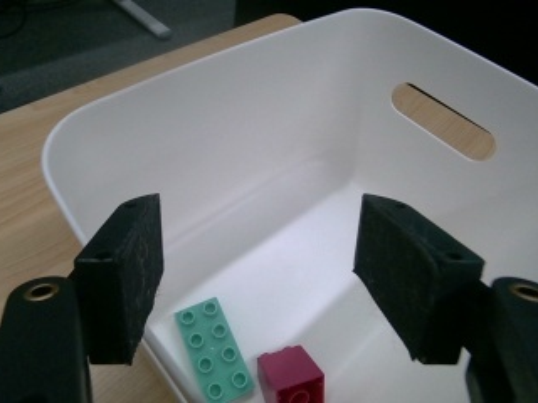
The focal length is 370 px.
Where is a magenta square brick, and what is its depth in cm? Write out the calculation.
Pixel: (291, 378)
Opposite edges: (259, 374), (323, 374)
Span in the image = 323 − 259 = 64 px
Actual span ≈ 3.8 cm
Distance from the camera = focal length × actual span / span in the image = 370 × 3.8 / 64 = 22.0 cm
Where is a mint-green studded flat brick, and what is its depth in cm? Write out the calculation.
Pixel: (214, 348)
Opposite edges: (191, 362), (236, 343)
Span in the image = √((236 − 191)² + (362 − 343)²) = 49 px
Actual span ≈ 3.1 cm
Distance from the camera = focal length × actual span / span in the image = 370 × 3.1 / 49 = 23.4 cm
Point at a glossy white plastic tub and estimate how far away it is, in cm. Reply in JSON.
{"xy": [273, 143], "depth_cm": 30.3}
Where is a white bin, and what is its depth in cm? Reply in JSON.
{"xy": [121, 126], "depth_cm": 18.3}
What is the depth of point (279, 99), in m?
0.27
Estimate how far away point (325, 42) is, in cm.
25.5
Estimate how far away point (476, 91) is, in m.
0.24
